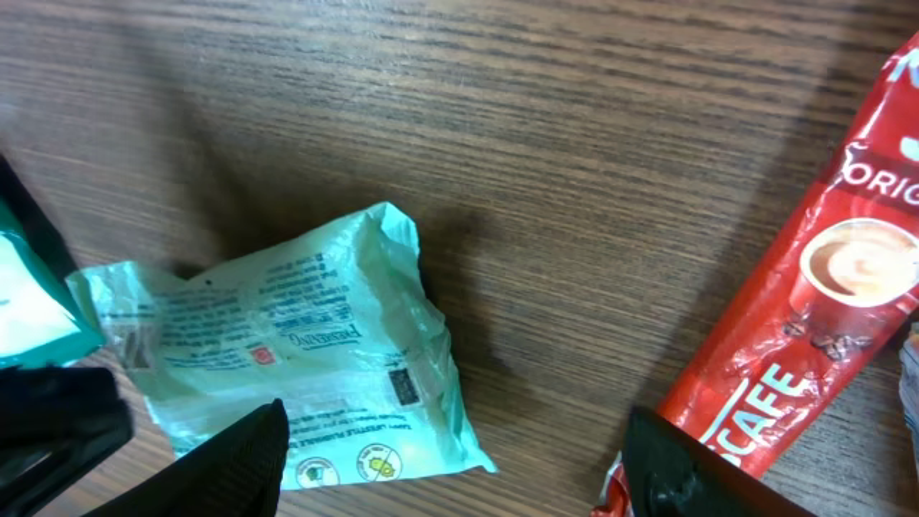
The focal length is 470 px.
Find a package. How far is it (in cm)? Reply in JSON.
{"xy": [305, 325], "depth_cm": 11.6}
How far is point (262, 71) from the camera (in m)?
0.13
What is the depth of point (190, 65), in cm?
13.2
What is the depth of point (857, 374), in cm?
9.7
